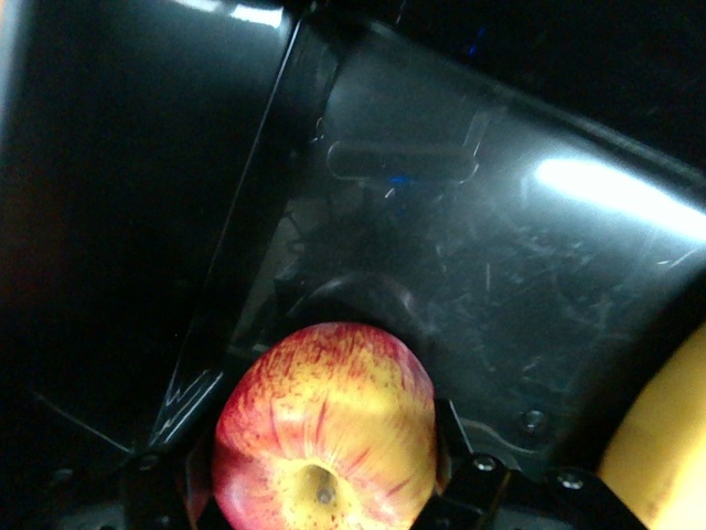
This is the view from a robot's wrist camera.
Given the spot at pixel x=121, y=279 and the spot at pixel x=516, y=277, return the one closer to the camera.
The spot at pixel x=121, y=279
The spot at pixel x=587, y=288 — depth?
About 0.162 m
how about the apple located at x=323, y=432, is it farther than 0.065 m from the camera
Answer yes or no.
Yes
